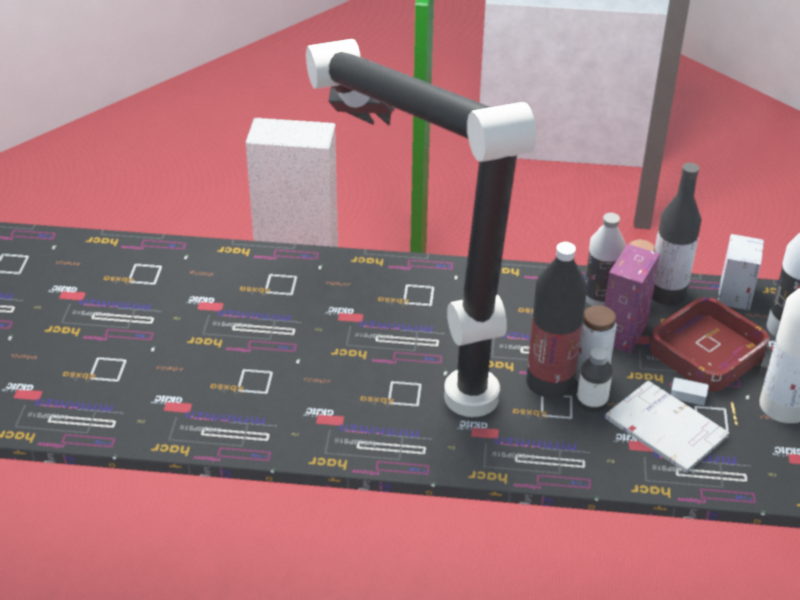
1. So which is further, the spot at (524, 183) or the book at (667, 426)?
the spot at (524, 183)
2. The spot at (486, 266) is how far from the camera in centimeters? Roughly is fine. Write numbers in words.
two hundred ten centimetres
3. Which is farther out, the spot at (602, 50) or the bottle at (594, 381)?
the spot at (602, 50)
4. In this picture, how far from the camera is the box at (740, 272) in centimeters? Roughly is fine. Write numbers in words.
two hundred fifty centimetres
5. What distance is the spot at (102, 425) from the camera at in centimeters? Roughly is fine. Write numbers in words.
two hundred thirty-one centimetres
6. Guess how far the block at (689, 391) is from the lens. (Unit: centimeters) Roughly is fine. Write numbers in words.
two hundred thirty-five centimetres
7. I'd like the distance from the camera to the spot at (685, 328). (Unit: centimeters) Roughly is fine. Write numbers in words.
two hundred fifty-one centimetres
